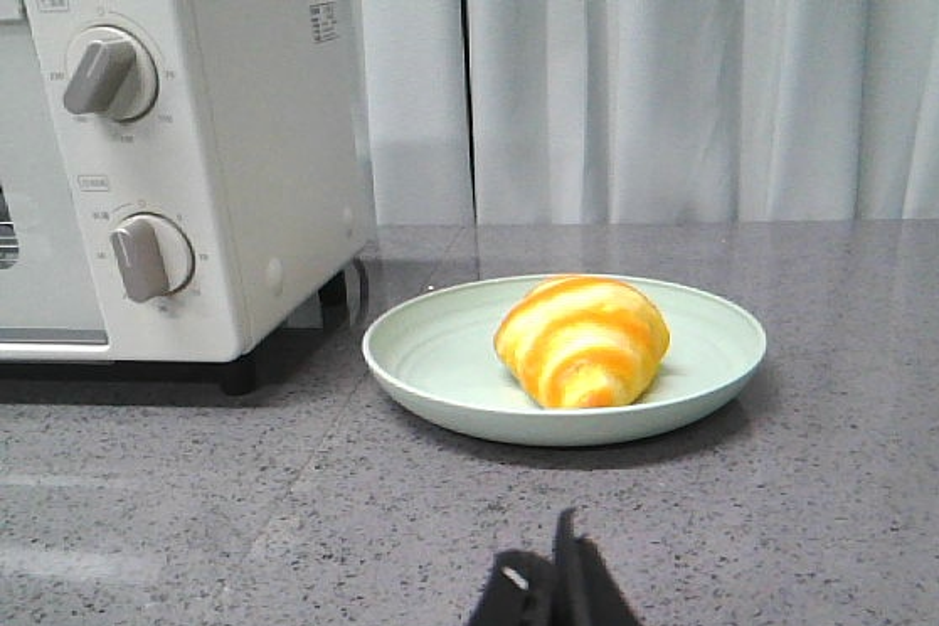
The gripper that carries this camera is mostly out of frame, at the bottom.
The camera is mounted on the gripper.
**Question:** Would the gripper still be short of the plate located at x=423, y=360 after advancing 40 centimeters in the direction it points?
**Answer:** no

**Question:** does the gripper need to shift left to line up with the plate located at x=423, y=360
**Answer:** yes

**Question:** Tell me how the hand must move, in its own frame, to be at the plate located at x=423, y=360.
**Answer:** left 6.3 centimeters, then down 7.0 centimeters, then forward 31.4 centimeters

